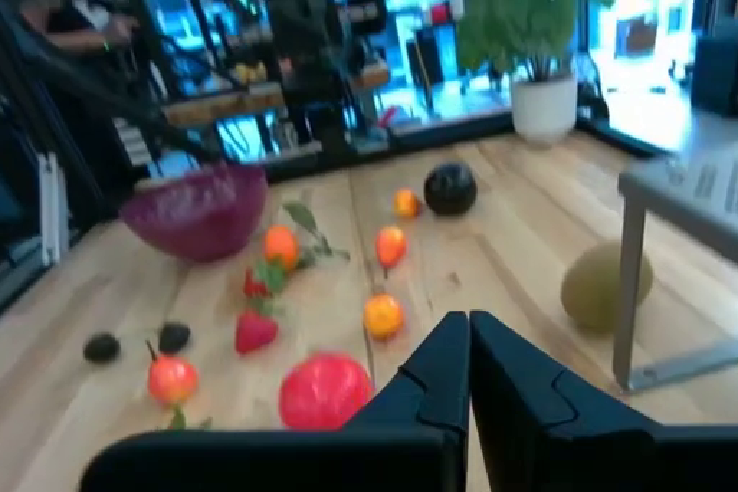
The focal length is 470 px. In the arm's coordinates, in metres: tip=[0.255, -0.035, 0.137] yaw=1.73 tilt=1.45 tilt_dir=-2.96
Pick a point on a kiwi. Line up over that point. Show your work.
Kiwi: at (589, 295)
Spot straight below the gripper: below the picture
Offset right in the picture ≈ 0.072 m
Offset up in the picture ≈ 0.173 m
Picture right, in the arm's axes = (cos(yaw), sin(yaw)) = (cos(1.73), sin(1.73)) = (-0.159, 0.987)
Picture up, in the arm's axes = (-sin(yaw), cos(yaw)) = (-0.987, -0.159)
Move = offset right × picture right + offset up × picture up = 0.072 × (-0.159, 0.987) + 0.173 × (-0.987, -0.159) = (-0.182, 0.044) m
New position = tip + move = (0.255, -0.035) + (-0.182, 0.044) = (0.073, 0.009) m
Length of the move = √((-0.182)² + 0.044²) = 0.187 m
Lined up before the move (within 0.02 m)? 0.187 ≥ 0.02, so no
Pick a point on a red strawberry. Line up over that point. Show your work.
Red strawberry: at (256, 328)
Spot straight below the gripper: below the picture
Offset right in the picture ≈ -0.168 m
Offset up in the picture ≈ 0.200 m
Picture right, in the arm's axes = (cos(yaw), sin(yaw)) = (cos(1.73), sin(1.73)) = (-0.159, 0.987)
Picture up, in the arm's axes = (-sin(yaw), cos(yaw)) = (-0.987, -0.159)
Move = offset right × picture right + offset up × picture up = -0.168 × (-0.159, 0.987) + 0.200 × (-0.987, -0.159) = (-0.171, -0.198) m
New position = tip + move = (0.255, -0.035) + (-0.171, -0.198) = (0.084, -0.233) m
Length of the move = √((-0.171)² + (-0.198)²) = 0.262 m
Lined up before the move (within 0.02 m)? 0.262 ≥ 0.02, so no
